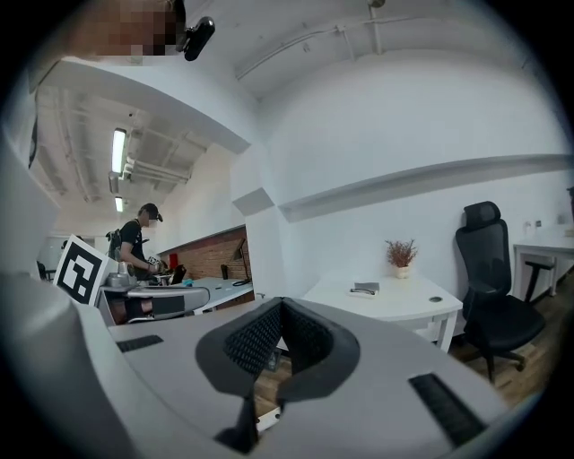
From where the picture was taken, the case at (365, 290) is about 672 millimetres away.
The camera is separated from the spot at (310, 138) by 1079 millimetres.
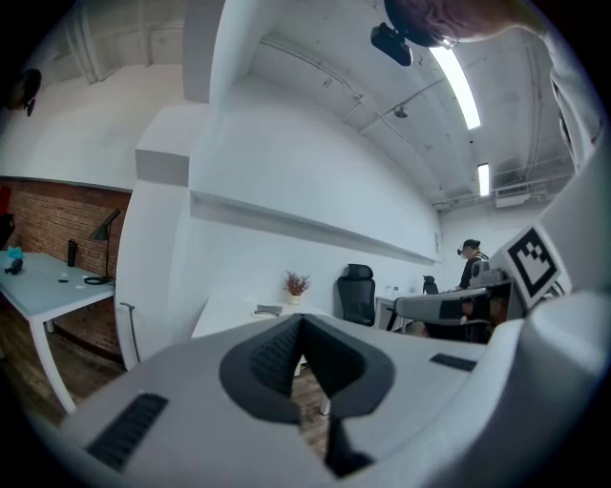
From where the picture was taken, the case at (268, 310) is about 805 millimetres away.
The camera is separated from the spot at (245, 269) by 1063 millimetres.
